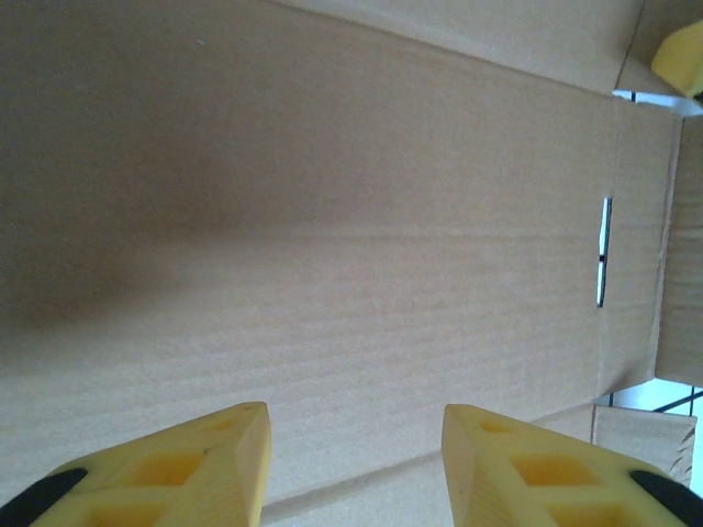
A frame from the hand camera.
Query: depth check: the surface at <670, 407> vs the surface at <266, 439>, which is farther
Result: the surface at <670, 407>
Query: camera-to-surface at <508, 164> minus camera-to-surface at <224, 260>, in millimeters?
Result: 55 millimetres
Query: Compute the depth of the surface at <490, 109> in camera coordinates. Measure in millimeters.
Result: 179 millimetres
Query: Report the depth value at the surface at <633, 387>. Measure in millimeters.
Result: 259 millimetres
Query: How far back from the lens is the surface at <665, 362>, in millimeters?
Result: 276 millimetres
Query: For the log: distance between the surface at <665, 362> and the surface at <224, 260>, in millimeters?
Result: 288 millimetres
